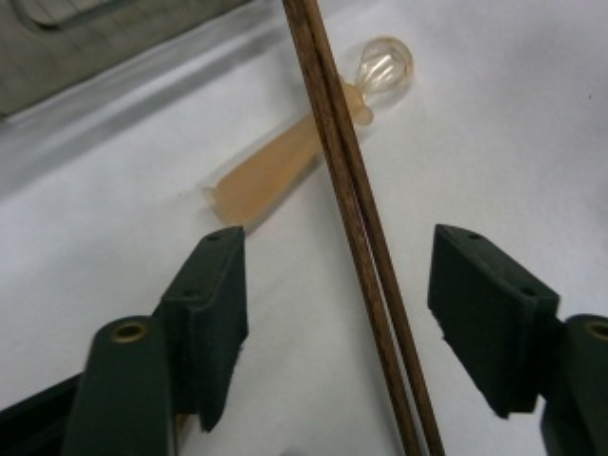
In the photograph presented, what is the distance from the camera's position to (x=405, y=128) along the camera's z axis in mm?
195

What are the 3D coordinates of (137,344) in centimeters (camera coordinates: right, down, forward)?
(-2.6, 1.8, 6.3)

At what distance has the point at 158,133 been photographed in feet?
0.529

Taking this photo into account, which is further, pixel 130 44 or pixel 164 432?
pixel 130 44

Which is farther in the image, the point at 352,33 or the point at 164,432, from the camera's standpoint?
the point at 352,33

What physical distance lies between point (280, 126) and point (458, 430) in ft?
0.466

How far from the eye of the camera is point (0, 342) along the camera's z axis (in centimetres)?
12.7

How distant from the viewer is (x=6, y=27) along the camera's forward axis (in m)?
0.117

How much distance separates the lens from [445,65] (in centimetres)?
21.4

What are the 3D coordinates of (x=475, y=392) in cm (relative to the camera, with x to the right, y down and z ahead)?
(6.9, 6.6, 16.5)

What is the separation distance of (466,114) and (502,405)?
0.544ft

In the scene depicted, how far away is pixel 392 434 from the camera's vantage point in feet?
0.495

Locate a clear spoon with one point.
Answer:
[284, 160]

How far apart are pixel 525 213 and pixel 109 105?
0.192 metres

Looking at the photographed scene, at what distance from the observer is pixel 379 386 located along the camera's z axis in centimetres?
15.5

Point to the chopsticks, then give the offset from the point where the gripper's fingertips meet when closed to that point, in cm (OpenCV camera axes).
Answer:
(360, 249), offset (1.1, 0.1, 4.2)

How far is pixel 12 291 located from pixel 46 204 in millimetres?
31

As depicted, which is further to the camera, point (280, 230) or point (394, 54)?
point (394, 54)

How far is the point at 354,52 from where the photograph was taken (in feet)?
0.659
